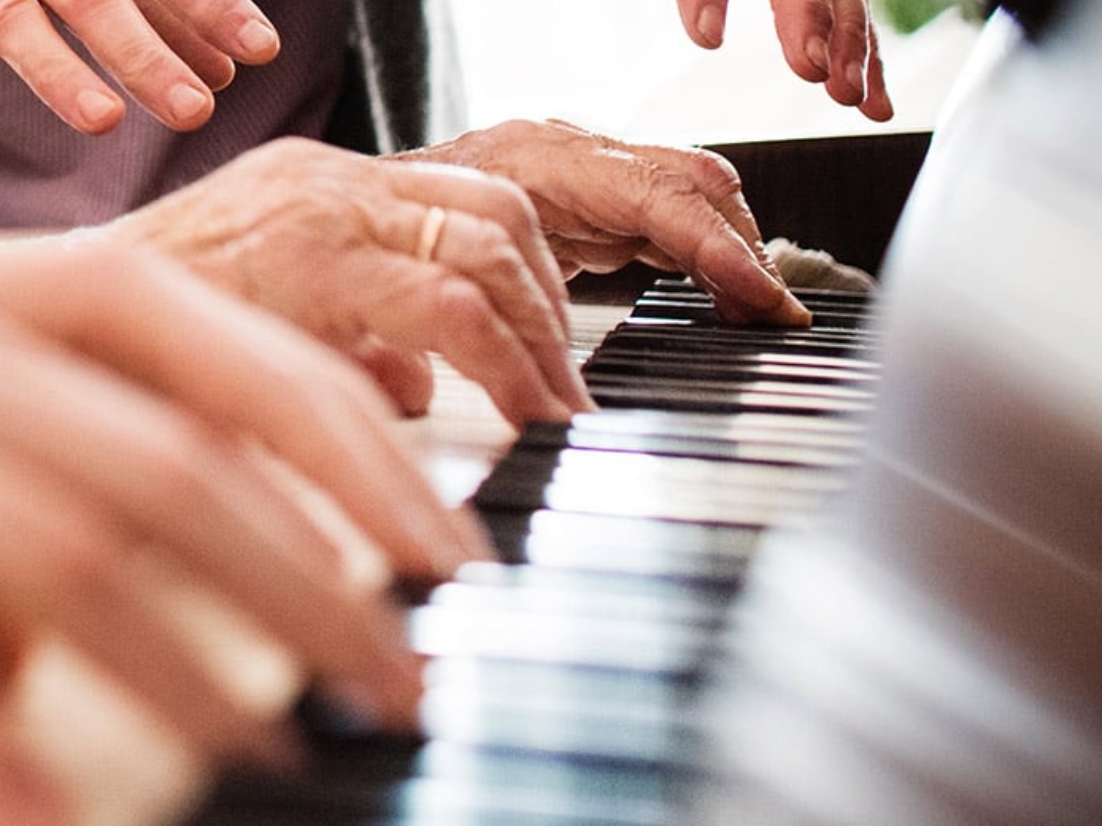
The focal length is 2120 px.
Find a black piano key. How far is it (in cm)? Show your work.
Pixel: (728, 397)
Edge pixels: (588, 388), (870, 401)
Size in the image = √((870 − 588)² + (401 − 388)²) = 282 px
Actual size ≈ 9.0 cm
Distance from the camera = focal length × actual size ÷ size in the image = 2120 × 9.0 ÷ 282 = 67.7 cm
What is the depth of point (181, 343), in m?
0.417
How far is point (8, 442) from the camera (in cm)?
39.3
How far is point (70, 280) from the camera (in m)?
0.421
